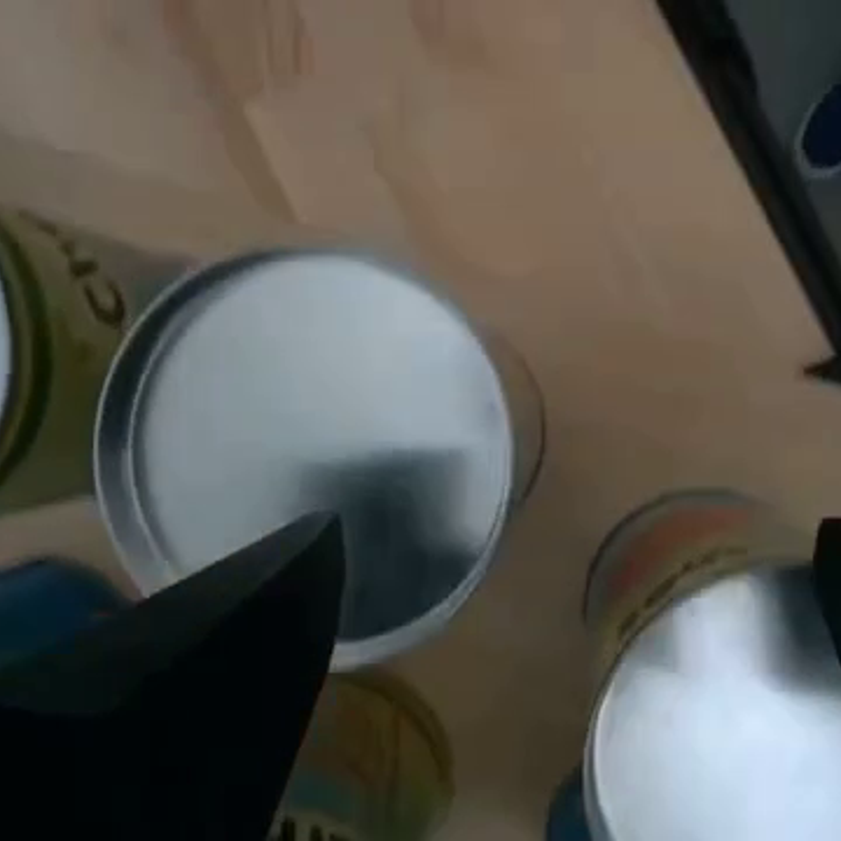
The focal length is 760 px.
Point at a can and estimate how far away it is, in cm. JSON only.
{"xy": [314, 393], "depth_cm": 12.0}
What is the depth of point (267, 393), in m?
0.121
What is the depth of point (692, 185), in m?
0.356
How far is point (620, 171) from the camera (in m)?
0.357
